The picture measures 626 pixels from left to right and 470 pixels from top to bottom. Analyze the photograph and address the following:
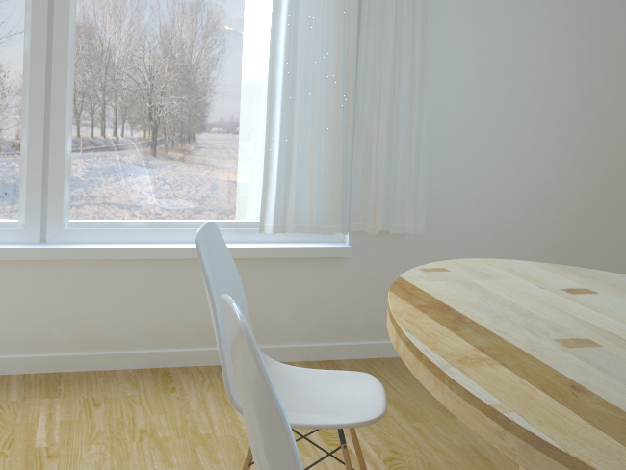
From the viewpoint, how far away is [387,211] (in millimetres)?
3934

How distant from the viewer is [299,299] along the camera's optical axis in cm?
401

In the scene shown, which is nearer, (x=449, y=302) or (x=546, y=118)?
(x=449, y=302)

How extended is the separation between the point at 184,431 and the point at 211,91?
1.49m

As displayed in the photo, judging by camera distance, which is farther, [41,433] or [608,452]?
[41,433]

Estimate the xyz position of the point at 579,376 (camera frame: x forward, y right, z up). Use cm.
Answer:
(170, 52, -27)

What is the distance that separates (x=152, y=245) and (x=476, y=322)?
2.05 m

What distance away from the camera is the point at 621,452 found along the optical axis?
1352 millimetres

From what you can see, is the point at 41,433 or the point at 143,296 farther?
the point at 143,296

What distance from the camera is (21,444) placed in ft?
9.95

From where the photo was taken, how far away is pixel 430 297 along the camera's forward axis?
229 cm

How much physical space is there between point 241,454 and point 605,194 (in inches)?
94.1

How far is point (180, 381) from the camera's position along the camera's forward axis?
3.71 m

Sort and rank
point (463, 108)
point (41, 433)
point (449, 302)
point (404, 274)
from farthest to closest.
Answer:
point (463, 108)
point (41, 433)
point (404, 274)
point (449, 302)

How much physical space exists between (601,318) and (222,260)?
987 millimetres

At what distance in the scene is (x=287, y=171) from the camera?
3.82m

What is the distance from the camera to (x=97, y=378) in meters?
3.71

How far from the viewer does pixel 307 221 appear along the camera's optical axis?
3829mm

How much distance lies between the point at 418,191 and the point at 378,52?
2.22 feet

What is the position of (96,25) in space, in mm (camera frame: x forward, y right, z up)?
(3633, -941, 907)

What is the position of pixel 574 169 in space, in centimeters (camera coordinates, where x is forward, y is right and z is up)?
(429, 132, 33)

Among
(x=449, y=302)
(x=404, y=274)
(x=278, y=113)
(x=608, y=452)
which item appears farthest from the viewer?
(x=278, y=113)

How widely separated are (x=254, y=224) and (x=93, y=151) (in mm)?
798
